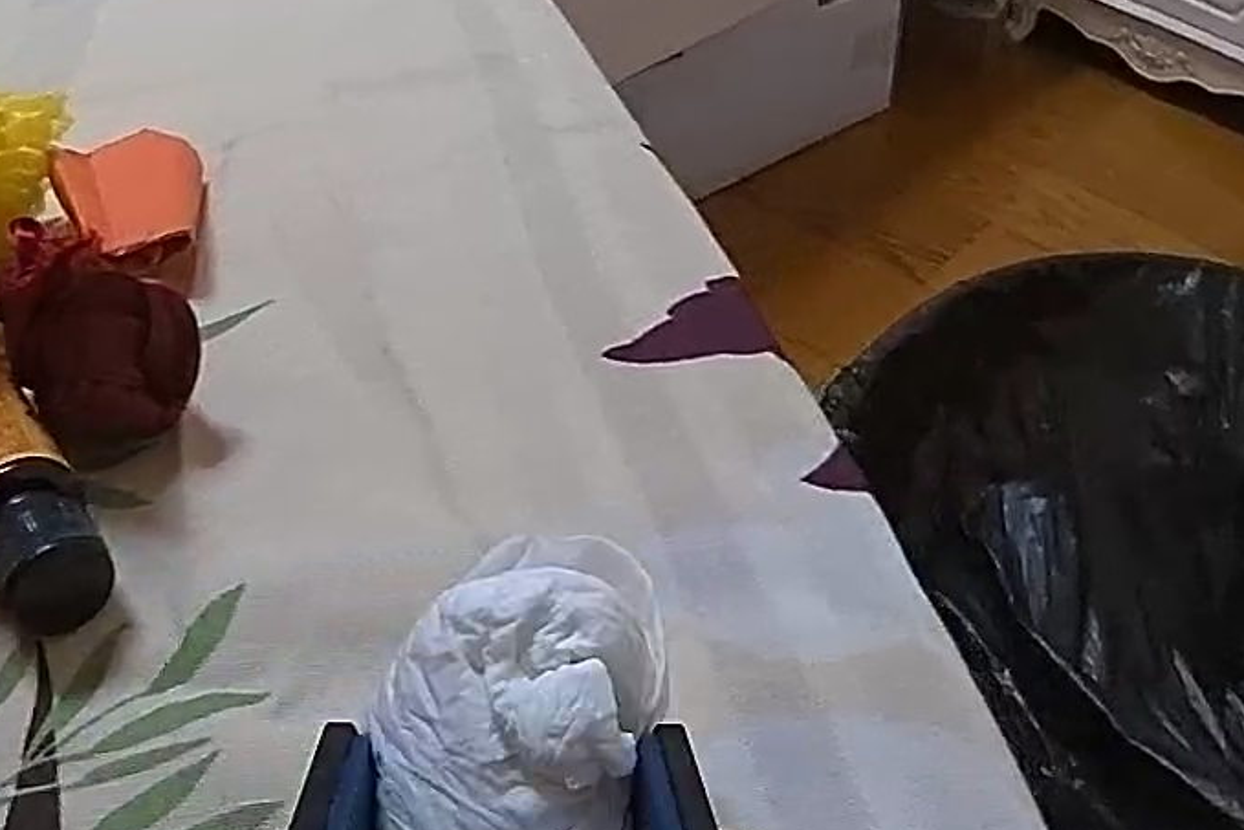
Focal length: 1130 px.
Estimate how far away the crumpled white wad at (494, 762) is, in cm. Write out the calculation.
Physical size ≈ 2.8 cm
Edge pixels: (371, 747), (631, 780)
Size in the image = √((631 - 371)² + (780 - 747)²) = 262 px
Distance = focal length × physical size / size in the image = 1130 × 2.8 / 262 = 12.1 cm
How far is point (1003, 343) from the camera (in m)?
0.337
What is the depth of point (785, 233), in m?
1.310
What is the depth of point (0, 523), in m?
0.169
